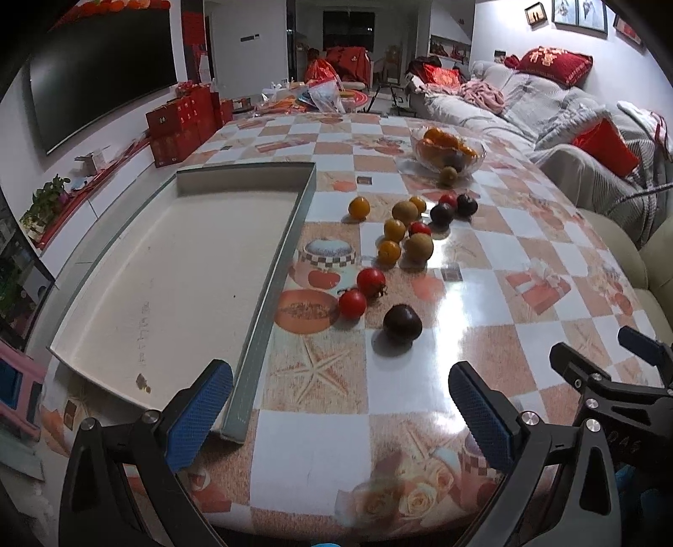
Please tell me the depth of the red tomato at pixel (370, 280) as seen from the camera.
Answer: 19.1 cm
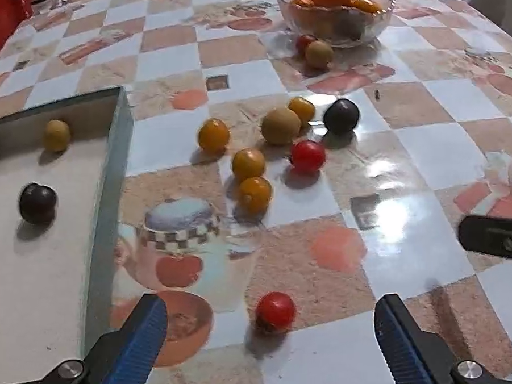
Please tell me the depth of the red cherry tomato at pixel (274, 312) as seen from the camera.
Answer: 15.2 cm
